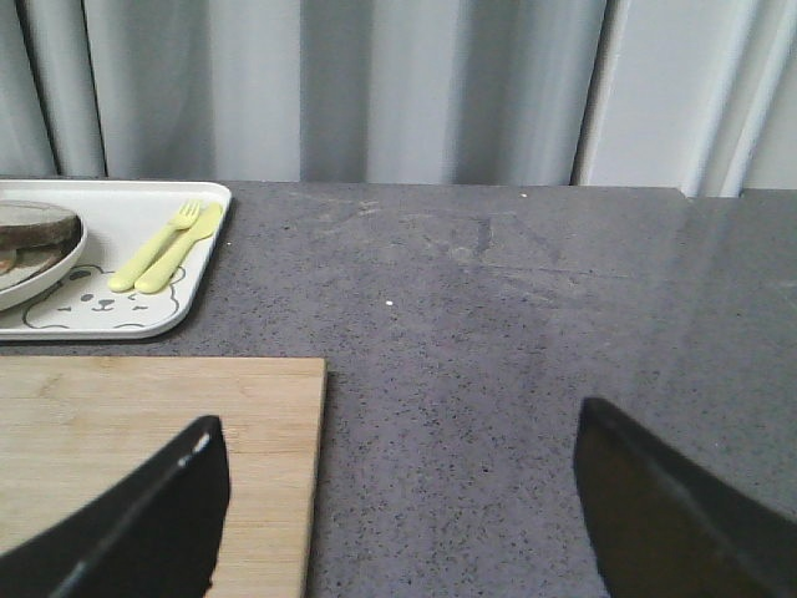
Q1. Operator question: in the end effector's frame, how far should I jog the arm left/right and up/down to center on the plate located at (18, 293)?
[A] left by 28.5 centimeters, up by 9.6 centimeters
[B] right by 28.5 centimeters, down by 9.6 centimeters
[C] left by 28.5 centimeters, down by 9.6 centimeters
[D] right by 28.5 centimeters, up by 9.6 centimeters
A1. [C] left by 28.5 centimeters, down by 9.6 centimeters

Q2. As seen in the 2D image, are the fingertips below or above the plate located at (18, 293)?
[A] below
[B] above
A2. [A] below

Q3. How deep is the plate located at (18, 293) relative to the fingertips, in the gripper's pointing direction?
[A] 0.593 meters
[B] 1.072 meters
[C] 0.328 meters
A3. [C] 0.328 meters

